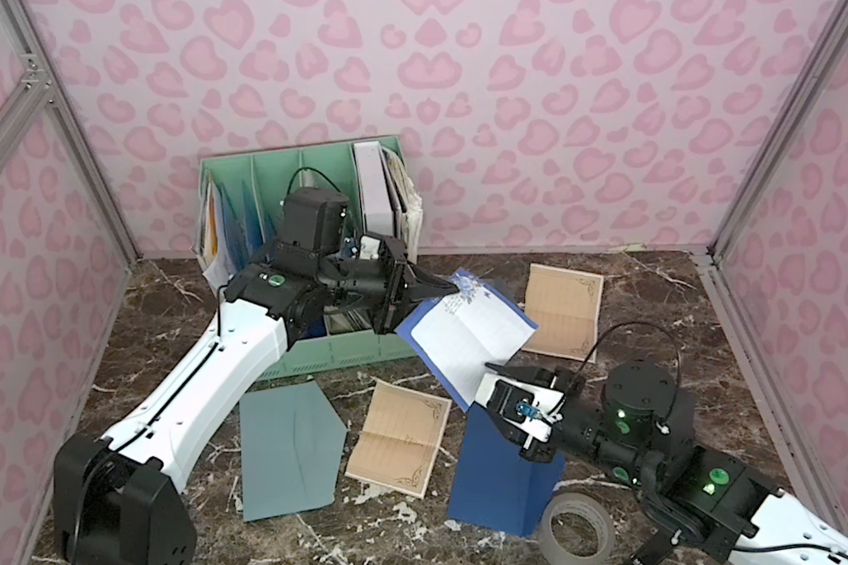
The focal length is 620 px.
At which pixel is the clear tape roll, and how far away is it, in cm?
(574, 534), 87.9 cm
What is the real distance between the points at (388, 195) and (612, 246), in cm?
56.3
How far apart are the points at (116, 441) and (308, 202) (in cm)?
28.4
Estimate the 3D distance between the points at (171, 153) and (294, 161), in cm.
25.7
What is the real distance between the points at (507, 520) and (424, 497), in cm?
12.3
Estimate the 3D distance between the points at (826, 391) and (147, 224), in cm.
124.2
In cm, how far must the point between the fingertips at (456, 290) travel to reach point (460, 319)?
3.8
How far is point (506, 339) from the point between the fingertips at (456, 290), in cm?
8.4
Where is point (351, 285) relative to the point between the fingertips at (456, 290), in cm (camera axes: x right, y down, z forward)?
-12.2, -0.4, -7.0
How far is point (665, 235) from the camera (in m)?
1.25
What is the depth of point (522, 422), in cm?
57.3
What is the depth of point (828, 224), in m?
0.98
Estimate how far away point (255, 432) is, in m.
0.98
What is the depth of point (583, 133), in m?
1.07
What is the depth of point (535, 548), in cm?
86.6
